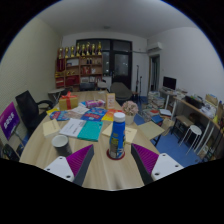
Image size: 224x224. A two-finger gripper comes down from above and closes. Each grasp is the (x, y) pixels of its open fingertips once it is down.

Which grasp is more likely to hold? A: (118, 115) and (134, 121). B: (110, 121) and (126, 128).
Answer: B

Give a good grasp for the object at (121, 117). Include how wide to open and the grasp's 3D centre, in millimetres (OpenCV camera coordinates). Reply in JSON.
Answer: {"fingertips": [[109, 124], [128, 126]], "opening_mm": 59, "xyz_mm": [19, 44, 268]}

